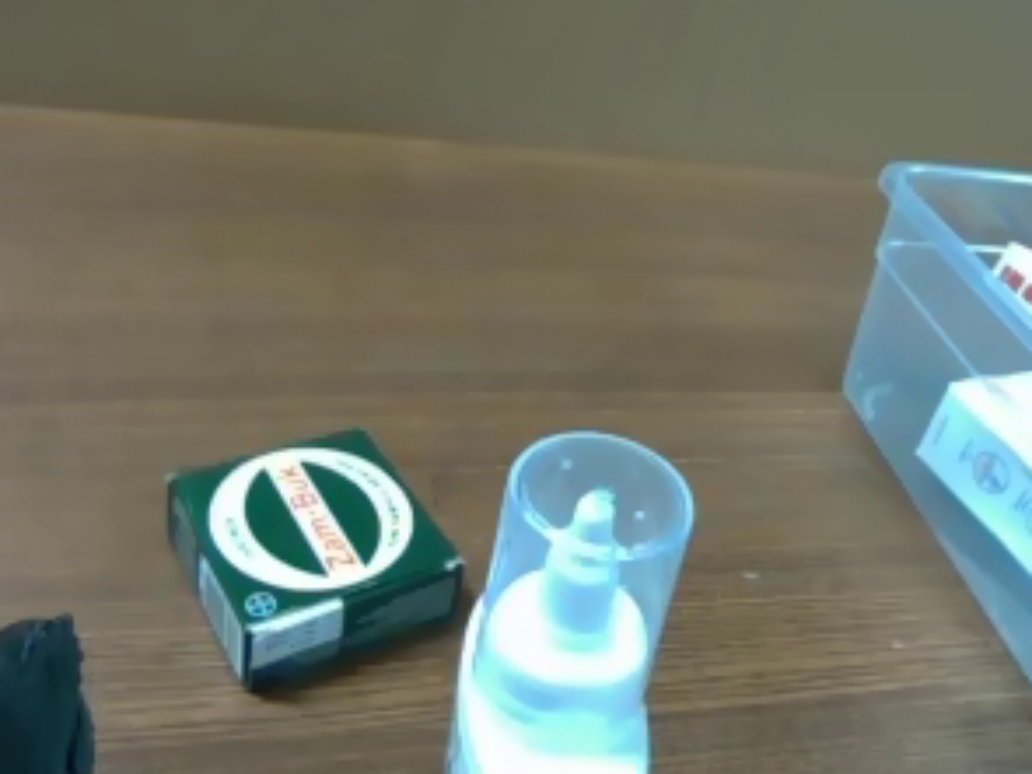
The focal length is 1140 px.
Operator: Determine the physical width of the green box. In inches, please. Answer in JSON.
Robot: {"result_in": 2.5}
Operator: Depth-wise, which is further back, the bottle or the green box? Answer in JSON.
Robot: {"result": "green box"}
